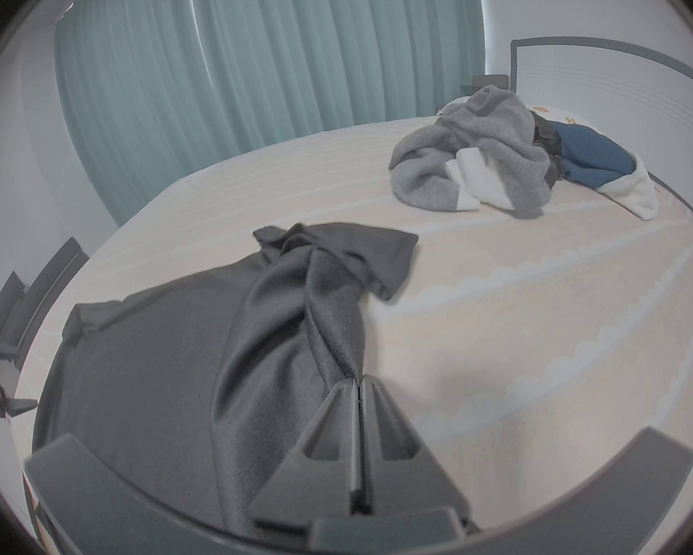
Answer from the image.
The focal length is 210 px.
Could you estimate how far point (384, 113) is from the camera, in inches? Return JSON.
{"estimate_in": 41.6}
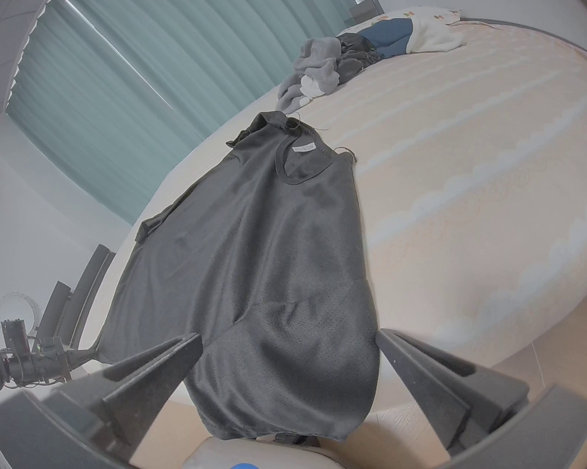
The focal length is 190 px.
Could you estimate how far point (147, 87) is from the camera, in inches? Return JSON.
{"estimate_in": 42.4}
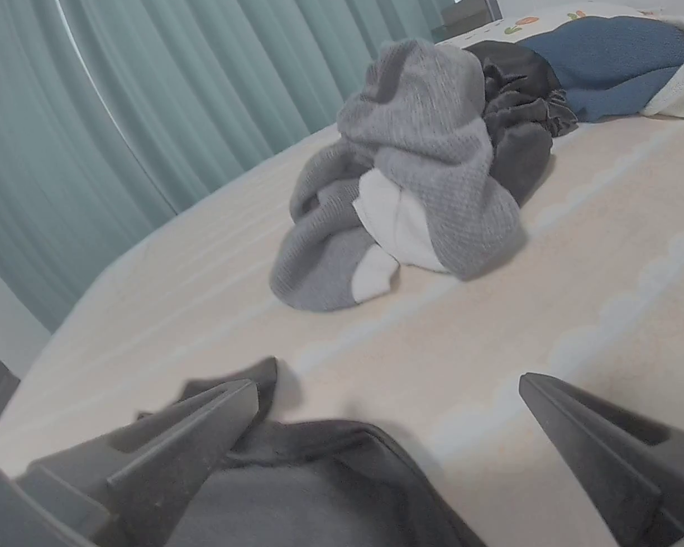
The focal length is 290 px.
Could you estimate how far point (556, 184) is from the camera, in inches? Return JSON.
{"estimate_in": 6.5}
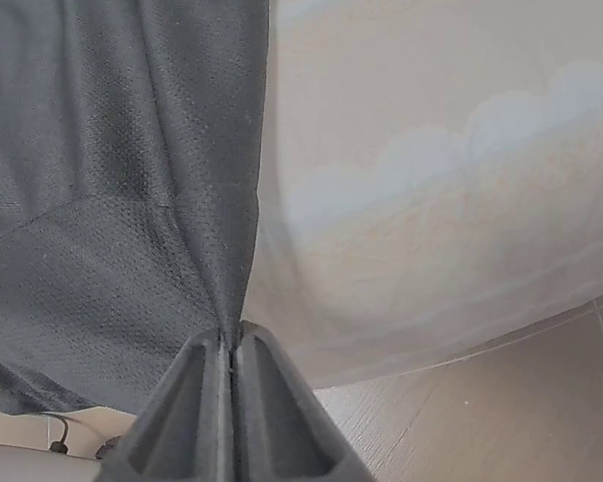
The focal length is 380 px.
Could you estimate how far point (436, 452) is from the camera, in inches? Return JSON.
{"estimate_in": 17.4}
